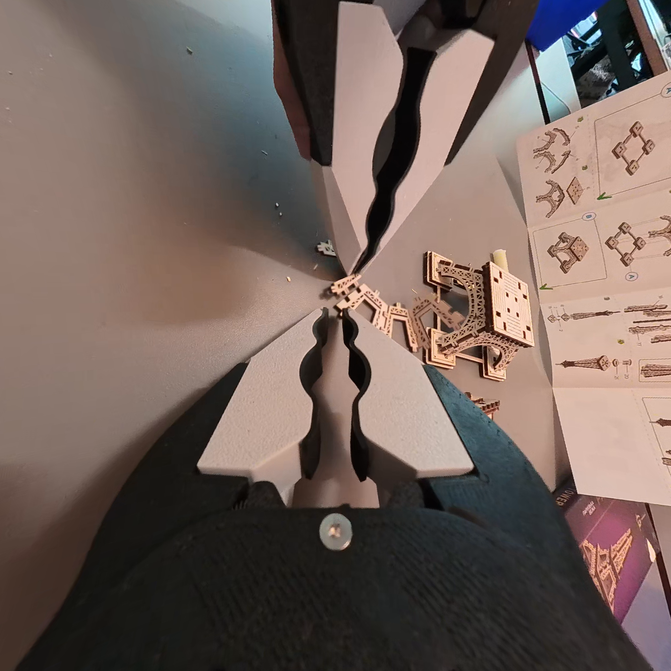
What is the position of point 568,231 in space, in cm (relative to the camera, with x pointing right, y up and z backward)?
(22.8, 10.2, -27.5)

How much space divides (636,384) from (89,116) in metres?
0.394

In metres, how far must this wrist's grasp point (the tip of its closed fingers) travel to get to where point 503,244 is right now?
0.210

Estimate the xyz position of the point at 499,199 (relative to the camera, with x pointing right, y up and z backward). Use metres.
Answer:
(0.164, 0.137, -0.282)

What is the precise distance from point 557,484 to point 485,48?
0.951 feet

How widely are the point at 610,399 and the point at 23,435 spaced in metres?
0.364

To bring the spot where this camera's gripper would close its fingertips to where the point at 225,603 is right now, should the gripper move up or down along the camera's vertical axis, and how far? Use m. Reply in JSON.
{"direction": "down", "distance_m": 0.054}

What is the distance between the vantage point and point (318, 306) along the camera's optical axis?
15.5 cm

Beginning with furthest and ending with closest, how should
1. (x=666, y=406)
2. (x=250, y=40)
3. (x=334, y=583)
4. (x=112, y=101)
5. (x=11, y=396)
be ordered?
(x=666, y=406) > (x=250, y=40) > (x=112, y=101) > (x=11, y=396) > (x=334, y=583)

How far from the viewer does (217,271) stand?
0.132m

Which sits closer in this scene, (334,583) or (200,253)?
(334,583)

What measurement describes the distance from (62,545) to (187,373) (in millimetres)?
63

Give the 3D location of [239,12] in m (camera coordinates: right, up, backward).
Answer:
(-0.057, 0.193, -0.168)

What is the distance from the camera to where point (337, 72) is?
3.42 inches

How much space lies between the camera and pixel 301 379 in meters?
0.089

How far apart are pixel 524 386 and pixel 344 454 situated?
0.594 ft

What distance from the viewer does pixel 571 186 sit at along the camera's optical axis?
27.2 centimetres

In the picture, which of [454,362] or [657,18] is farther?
[657,18]

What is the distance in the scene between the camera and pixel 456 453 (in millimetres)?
67

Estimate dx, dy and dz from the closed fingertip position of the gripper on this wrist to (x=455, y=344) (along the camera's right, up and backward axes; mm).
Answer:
(77, -20, -27)

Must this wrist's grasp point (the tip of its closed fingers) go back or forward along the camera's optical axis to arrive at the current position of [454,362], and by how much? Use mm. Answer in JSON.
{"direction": "forward", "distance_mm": 38}

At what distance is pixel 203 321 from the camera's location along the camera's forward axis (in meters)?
0.124

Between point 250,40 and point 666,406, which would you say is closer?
point 250,40

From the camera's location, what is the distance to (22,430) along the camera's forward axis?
9.0 cm

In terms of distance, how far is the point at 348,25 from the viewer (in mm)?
80

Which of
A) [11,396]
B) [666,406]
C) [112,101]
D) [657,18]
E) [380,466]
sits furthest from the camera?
[657,18]

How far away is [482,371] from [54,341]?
0.240 meters
